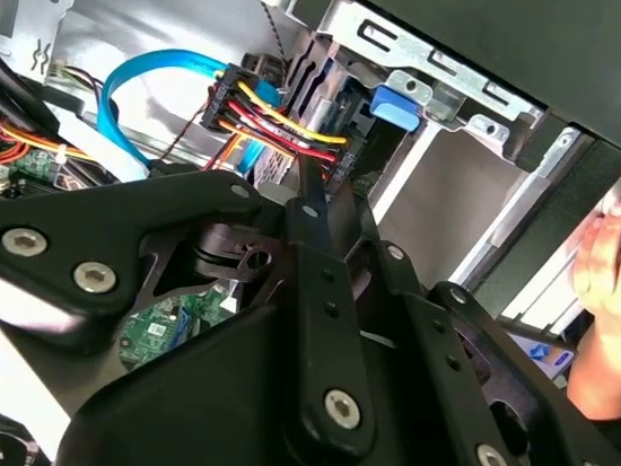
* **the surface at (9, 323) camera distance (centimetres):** 6.5
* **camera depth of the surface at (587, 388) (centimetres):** 49.6
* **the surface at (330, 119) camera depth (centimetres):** 16.4
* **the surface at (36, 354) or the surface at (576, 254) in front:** surface at (36, 354)
